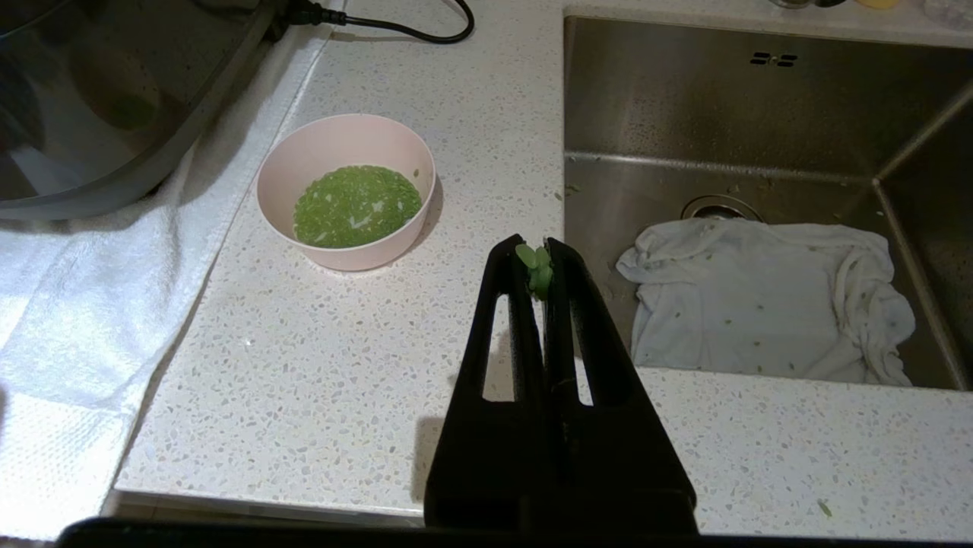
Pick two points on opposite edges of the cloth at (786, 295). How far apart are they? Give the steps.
True size: about 30.2 cm
Edges: (632, 284), (910, 305)
Apparent size = sqrt((910 - 632)^2 + (305 - 284)^2) = 279 px
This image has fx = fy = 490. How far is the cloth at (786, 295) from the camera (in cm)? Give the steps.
Distance = focal length * true size / apparent size = 490 * 30.2 / 279 = 53.0 cm
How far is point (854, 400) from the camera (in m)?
0.308
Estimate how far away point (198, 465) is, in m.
0.276
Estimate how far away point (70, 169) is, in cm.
27.9
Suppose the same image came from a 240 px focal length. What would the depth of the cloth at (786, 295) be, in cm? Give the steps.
Distance = focal length * true size / apparent size = 240 * 30.2 / 279 = 26.0 cm
